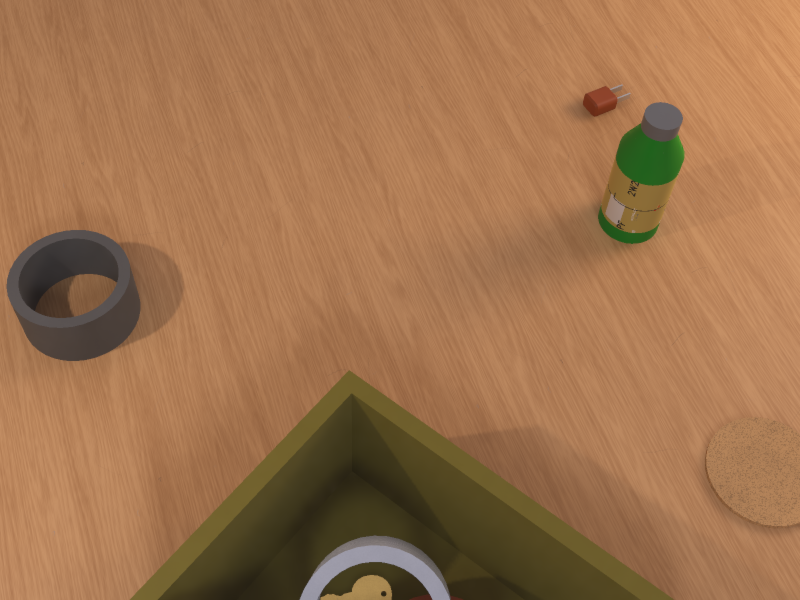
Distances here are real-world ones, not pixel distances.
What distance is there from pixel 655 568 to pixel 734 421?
0.140 m

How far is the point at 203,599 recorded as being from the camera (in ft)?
2.179

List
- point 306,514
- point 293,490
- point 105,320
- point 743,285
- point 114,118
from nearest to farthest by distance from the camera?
1. point 293,490
2. point 306,514
3. point 105,320
4. point 743,285
5. point 114,118

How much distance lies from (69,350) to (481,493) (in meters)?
0.355

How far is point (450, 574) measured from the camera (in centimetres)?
73.6

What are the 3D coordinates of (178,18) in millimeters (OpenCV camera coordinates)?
(-223, -283, 1056)

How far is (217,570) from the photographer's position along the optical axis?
2.153 ft

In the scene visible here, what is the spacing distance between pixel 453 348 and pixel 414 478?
0.162 m

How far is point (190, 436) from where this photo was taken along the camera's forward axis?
79.3 cm

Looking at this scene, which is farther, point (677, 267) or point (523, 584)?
point (677, 267)

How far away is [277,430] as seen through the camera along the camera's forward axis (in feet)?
2.619

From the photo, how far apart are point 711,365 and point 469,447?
0.213 meters

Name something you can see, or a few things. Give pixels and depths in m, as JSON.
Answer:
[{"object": "plug", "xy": [603, 100], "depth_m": 0.989}, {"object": "bottle", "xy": [643, 176], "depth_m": 0.843}]

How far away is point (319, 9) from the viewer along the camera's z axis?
3.516 ft

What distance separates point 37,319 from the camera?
79.0 centimetres

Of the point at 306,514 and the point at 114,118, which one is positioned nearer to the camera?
the point at 306,514

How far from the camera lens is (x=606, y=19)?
107.9 cm

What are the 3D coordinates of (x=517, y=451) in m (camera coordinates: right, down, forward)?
(0.089, 0.115, 0.796)
